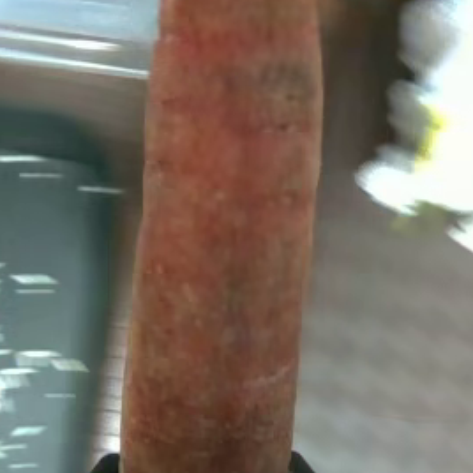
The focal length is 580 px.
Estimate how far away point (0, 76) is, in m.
0.208
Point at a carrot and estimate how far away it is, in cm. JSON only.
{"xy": [233, 115], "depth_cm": 6.6}
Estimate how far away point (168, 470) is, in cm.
7.1
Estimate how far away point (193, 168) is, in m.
0.067
